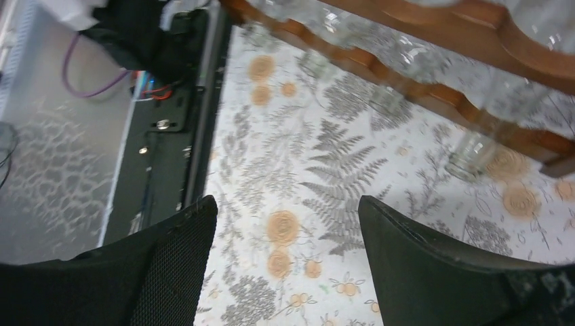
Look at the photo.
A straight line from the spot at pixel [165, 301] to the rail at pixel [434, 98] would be 29 cm long.
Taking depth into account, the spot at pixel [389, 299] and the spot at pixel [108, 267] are 9 cm apart.
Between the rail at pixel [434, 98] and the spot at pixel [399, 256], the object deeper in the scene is the rail at pixel [434, 98].
